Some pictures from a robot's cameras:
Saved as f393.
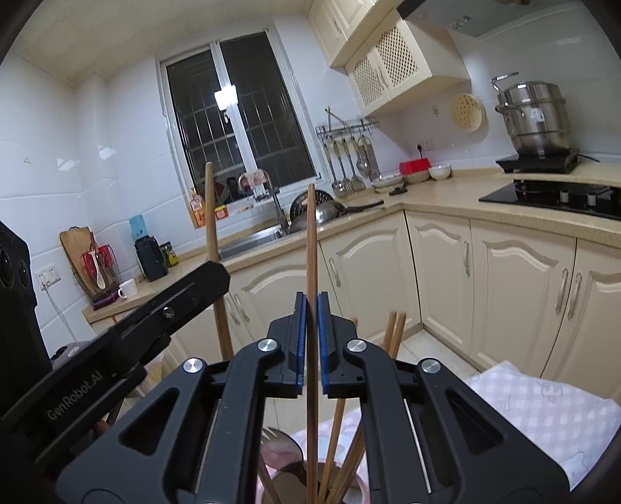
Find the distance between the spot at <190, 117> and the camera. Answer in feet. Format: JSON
{"result_ft": 4.4}
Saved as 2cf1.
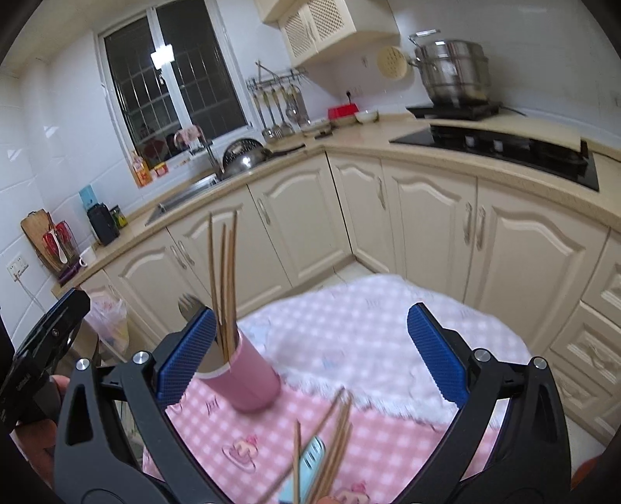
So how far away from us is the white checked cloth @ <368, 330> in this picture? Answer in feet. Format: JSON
{"result_ft": 1.0}
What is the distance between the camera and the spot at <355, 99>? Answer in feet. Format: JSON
{"result_ft": 5.0}
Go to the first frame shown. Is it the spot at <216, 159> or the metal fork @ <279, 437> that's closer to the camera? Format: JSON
{"result": "metal fork @ <279, 437>"}
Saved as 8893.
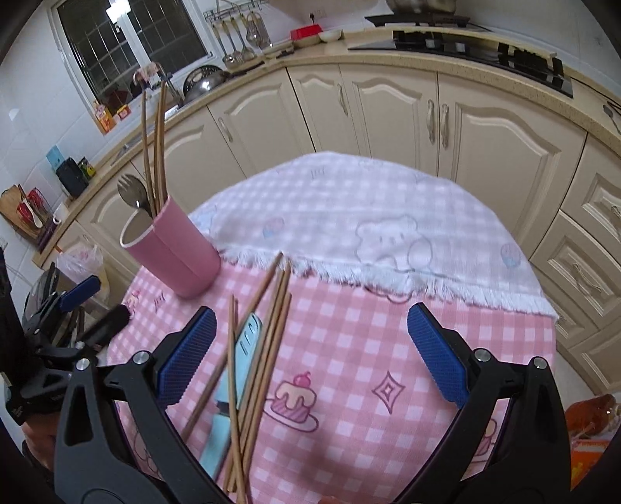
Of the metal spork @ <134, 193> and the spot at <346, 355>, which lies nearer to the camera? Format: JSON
{"result": "spot at <346, 355>"}
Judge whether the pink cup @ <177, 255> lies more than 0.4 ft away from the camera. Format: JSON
{"result": true}
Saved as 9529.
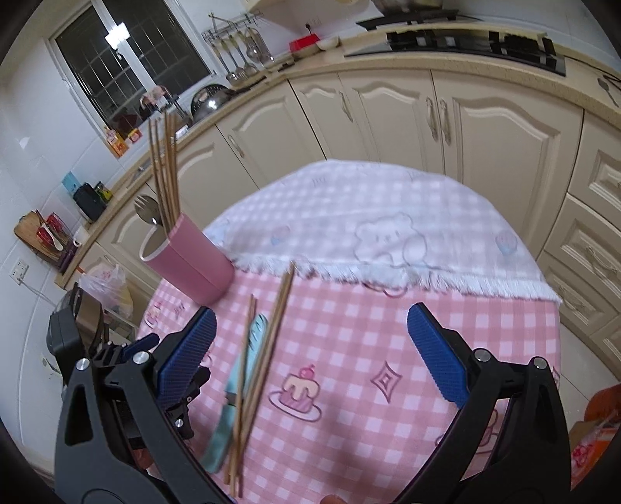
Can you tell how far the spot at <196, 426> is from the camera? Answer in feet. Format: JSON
{"result_ft": 0.6}
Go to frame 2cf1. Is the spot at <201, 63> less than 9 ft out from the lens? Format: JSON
{"result": true}
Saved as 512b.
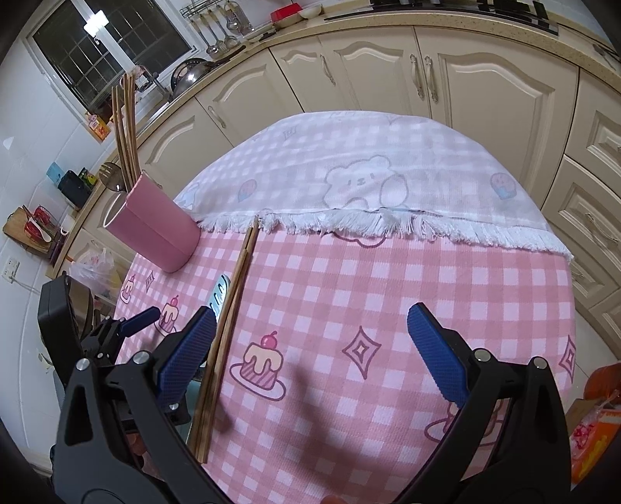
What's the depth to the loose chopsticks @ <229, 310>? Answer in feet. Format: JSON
{"result_ft": 0.6}
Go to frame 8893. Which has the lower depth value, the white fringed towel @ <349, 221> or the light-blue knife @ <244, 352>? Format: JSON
{"result": "light-blue knife"}
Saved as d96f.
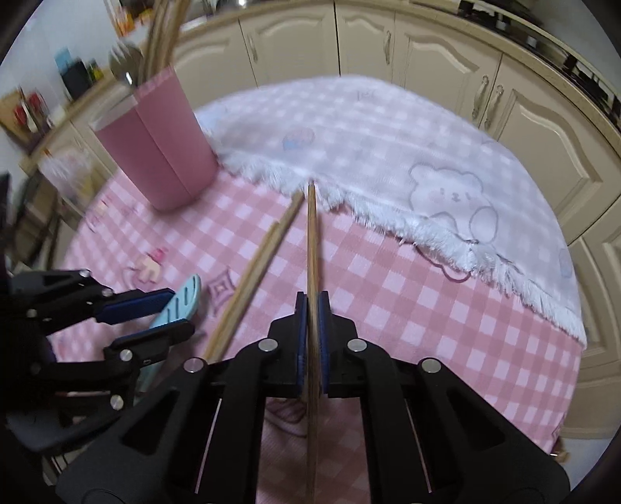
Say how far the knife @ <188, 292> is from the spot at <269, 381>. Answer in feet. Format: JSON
{"result_ft": 0.3}
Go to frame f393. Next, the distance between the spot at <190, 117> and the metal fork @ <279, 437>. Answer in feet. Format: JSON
{"result_ft": 5.7}
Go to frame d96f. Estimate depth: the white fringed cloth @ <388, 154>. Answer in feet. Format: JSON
{"result_ft": 0.6}
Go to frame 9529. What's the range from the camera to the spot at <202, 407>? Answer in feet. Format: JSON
{"result_ft": 0.6}
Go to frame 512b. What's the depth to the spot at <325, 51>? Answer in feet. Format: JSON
{"result_ft": 2.2}
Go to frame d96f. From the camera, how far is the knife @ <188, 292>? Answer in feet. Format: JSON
{"result_ft": 0.4}
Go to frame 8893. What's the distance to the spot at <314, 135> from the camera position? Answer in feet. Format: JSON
{"result_ft": 4.0}
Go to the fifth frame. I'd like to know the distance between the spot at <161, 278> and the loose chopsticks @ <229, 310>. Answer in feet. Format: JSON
{"result_ft": 0.5}
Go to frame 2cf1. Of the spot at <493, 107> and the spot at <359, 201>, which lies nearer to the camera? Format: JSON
{"result": "spot at <493, 107>"}
